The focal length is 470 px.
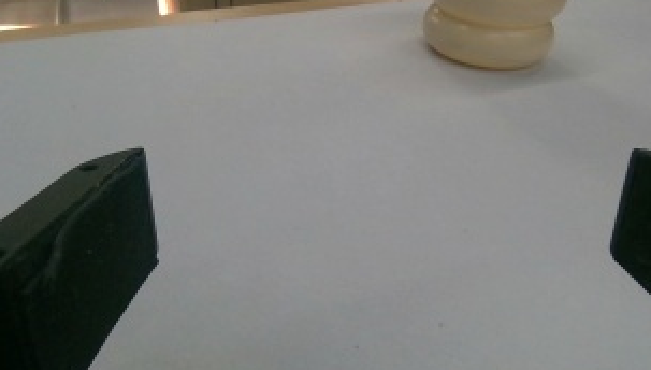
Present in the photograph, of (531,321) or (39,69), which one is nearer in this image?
(531,321)

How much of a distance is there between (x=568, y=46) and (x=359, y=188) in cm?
29.5

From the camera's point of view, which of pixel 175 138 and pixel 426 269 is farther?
pixel 175 138

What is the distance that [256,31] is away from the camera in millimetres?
400

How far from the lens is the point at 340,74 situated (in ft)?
1.093

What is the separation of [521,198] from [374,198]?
0.072 m

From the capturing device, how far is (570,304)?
6.89 inches

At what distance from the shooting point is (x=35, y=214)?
68mm

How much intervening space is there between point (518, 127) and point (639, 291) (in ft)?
0.416

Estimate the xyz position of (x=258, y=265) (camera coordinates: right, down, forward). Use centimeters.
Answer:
(-2.6, 3.1, 18.4)

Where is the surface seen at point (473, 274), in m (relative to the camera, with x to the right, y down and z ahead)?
(0.059, 0.035, 0.185)

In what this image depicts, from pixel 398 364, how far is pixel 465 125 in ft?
0.560

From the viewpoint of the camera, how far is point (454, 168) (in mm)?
244

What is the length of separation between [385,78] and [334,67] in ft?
0.130

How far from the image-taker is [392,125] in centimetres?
27.7

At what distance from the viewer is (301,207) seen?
21.3cm

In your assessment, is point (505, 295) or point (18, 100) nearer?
point (505, 295)

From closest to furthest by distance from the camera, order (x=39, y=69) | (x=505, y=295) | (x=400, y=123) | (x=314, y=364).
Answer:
(x=314, y=364) < (x=505, y=295) < (x=400, y=123) < (x=39, y=69)

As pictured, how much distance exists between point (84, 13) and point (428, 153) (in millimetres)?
2822

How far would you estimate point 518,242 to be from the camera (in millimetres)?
201

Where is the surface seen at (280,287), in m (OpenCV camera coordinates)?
(-0.017, 0.038, 0.176)

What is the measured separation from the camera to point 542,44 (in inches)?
13.56

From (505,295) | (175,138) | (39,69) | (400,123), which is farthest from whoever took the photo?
(39,69)
